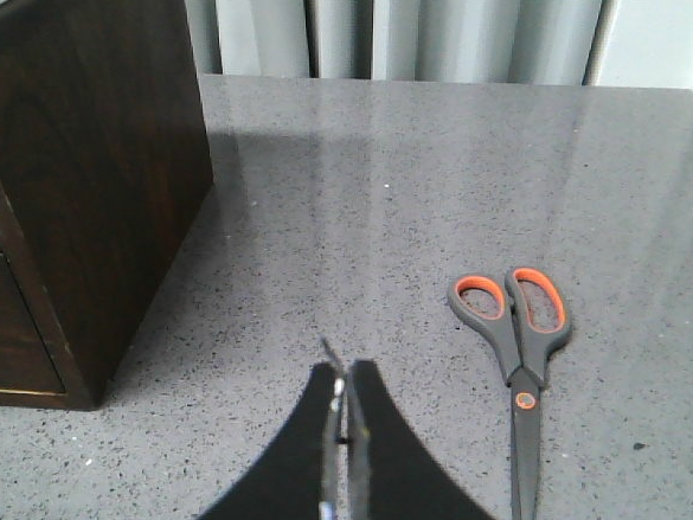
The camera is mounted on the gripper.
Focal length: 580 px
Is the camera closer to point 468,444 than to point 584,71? Yes
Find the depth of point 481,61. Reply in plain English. The camera sees point 481,61 at a depth of 26.8 inches.
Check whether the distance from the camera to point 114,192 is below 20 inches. Yes
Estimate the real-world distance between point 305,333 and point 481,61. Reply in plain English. The real-world distance between point 305,333 and point 481,61 is approximately 17.8 inches.
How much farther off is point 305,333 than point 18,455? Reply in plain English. The camera's distance to point 305,333 is greater than its distance to point 18,455 by 2.7 inches.
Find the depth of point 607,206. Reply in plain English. Point 607,206 lies at roughly 19.2 inches from the camera.
